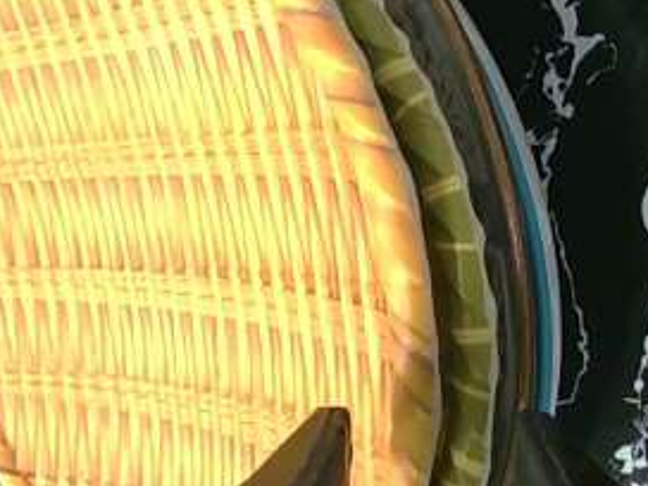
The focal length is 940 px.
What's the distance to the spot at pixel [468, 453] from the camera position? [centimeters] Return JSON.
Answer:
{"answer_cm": 15.8}
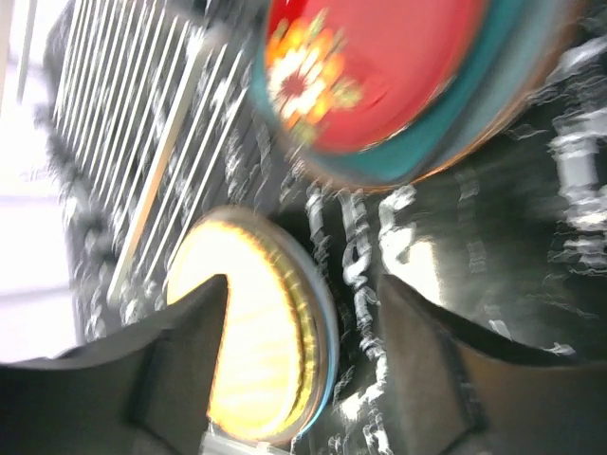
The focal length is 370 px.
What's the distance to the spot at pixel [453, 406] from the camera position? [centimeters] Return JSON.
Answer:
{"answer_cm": 6.9}
